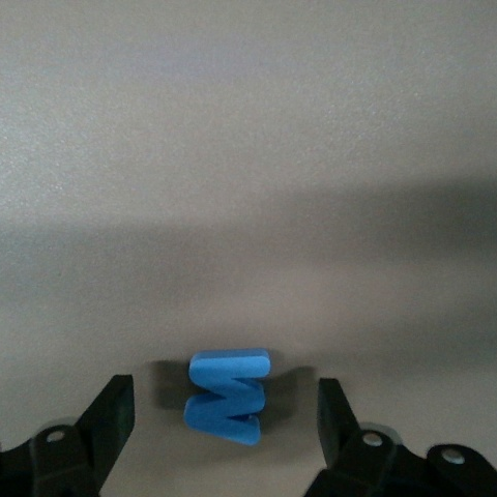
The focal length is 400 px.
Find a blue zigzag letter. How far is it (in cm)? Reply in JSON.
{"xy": [223, 413], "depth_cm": 15.9}
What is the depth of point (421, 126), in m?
0.150
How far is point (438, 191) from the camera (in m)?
0.154
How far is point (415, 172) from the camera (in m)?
0.153
